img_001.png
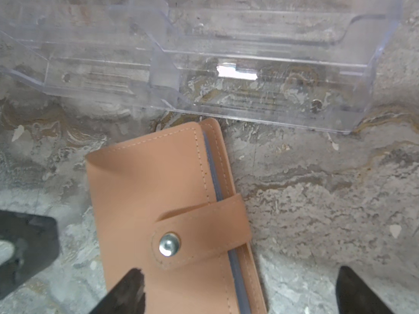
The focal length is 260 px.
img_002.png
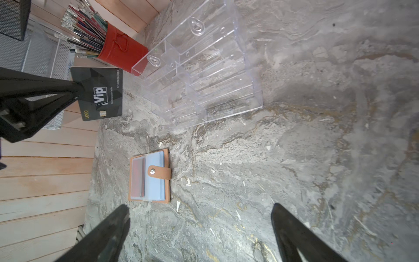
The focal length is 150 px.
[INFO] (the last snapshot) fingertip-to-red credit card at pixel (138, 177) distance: 32.3 centimeters
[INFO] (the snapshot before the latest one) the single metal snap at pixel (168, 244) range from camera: 12.3 centimeters
